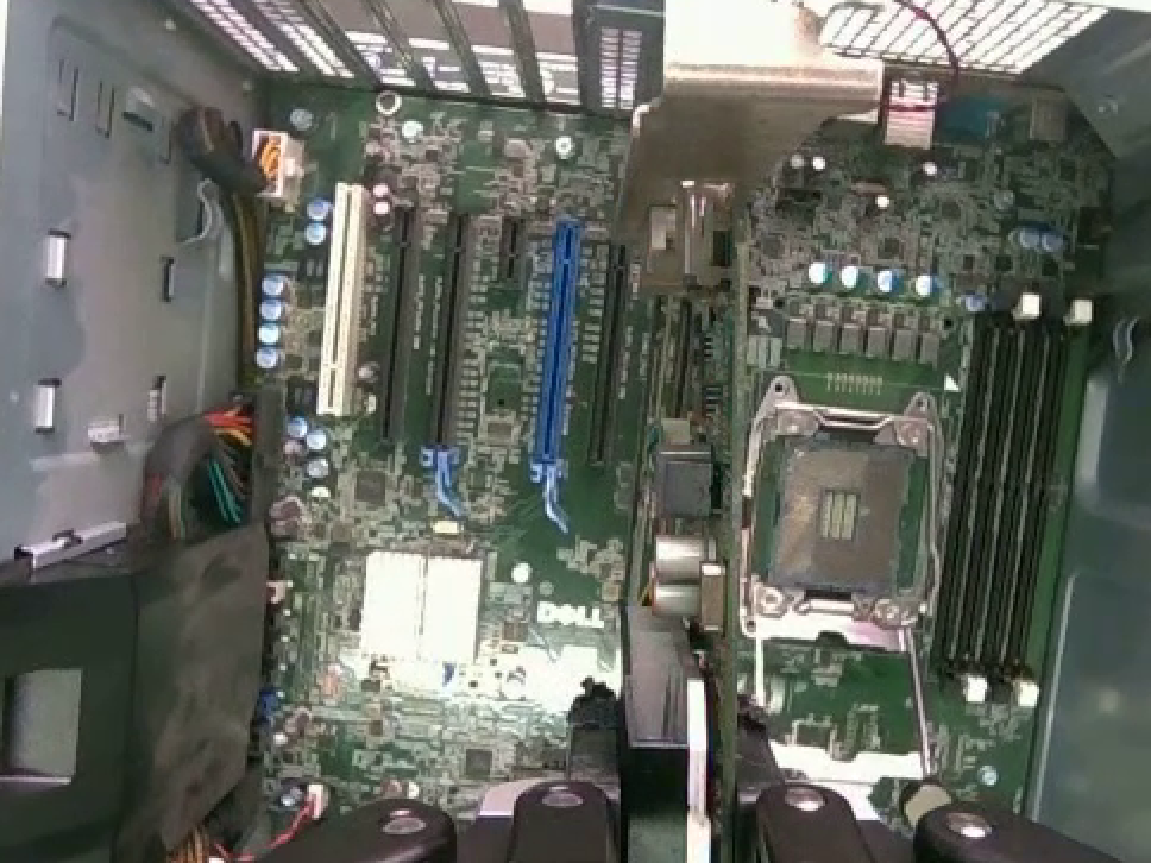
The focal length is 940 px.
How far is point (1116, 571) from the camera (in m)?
0.334
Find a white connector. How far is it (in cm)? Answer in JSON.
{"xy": [350, 200], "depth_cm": 34.6}
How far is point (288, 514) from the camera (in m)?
0.362
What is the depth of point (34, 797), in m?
0.235
